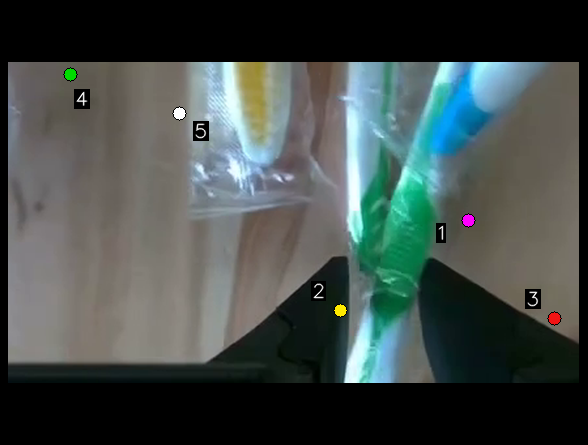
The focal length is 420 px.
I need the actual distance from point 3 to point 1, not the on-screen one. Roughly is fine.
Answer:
0.05 meters.
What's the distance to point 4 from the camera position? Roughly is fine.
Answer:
0.10 meters.
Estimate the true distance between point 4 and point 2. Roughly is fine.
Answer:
0.08 meters.
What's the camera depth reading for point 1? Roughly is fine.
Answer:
0.11 meters.
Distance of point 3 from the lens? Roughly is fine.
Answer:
0.12 meters.
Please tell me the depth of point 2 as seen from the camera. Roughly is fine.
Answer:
0.09 meters.
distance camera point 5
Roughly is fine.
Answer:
0.10 meters.
